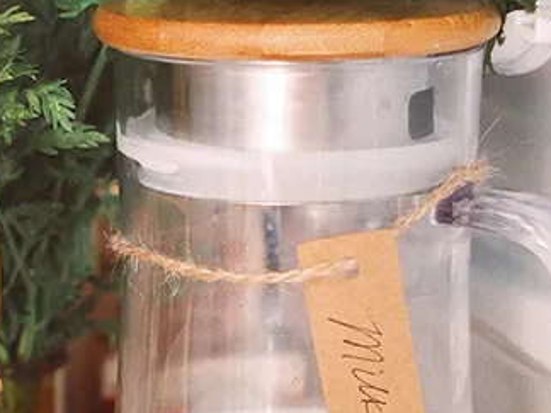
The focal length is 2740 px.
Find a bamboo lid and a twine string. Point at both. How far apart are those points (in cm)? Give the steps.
Bamboo lid: at (296, 26), depth: about 60.0 cm
Twine string: at (296, 272), depth: about 62.4 cm
Difference in the image plane: about 5.3 cm
Depth difference = 62.4 - 60.0 = 2.4 cm
Distance = sqrt(difference in the image plane^2 + depth difference^2) = sqrt(5.3^2 + 2.4^2) = 5.8 cm
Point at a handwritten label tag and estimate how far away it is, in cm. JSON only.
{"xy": [373, 383], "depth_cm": 62.7}
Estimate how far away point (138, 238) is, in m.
0.660
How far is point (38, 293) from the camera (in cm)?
72.9
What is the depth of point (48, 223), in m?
0.713
